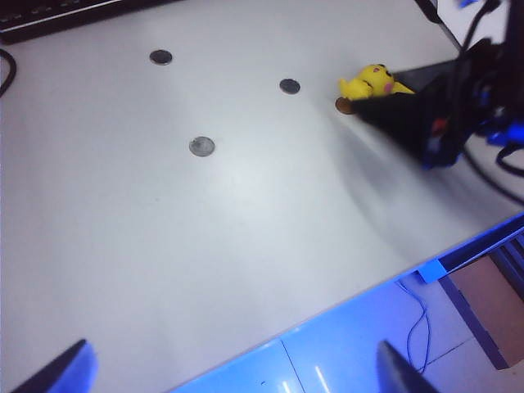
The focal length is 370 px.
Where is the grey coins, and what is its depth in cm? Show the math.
Pixel: (202, 147)
Opposite edges: (189, 146), (215, 146)
Span in pixels = 215 - 189 = 26 px
Real span ≈ 2.0 cm
Depth = focal length · real span / span in pixels = 370 · 2.0 / 26 = 28.5 cm
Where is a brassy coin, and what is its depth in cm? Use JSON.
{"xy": [344, 106], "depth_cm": 32.7}
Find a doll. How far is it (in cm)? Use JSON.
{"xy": [366, 81], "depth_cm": 31.8}
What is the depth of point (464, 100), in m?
0.242
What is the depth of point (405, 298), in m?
1.055
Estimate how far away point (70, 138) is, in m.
0.268
